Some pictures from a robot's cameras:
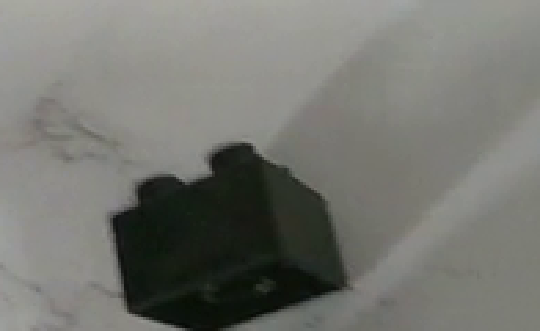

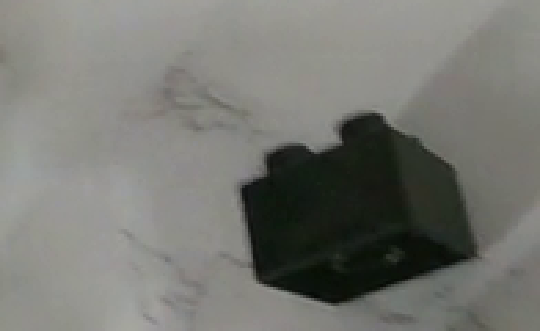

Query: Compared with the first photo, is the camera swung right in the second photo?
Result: No.
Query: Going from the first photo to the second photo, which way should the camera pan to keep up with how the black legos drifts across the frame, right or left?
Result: Right.
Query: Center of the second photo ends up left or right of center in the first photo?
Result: Left.
